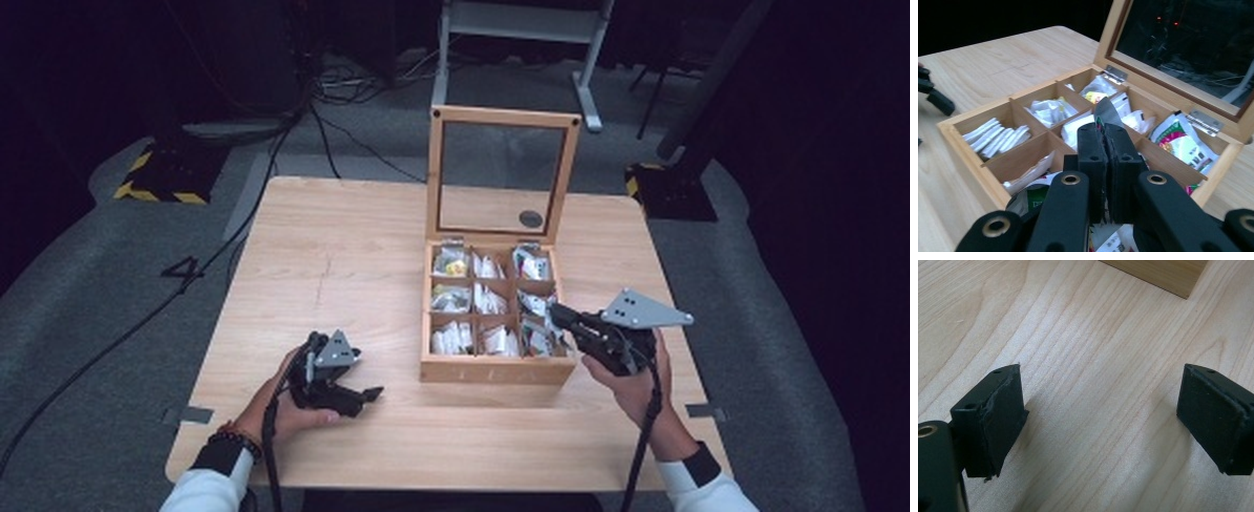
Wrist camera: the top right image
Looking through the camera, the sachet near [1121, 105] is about 30 cm away.
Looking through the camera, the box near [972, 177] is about 20 cm away.
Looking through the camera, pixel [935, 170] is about 27 cm away.
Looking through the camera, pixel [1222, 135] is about 26 cm away.
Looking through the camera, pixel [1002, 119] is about 27 cm away.
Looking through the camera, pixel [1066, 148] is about 22 cm away.
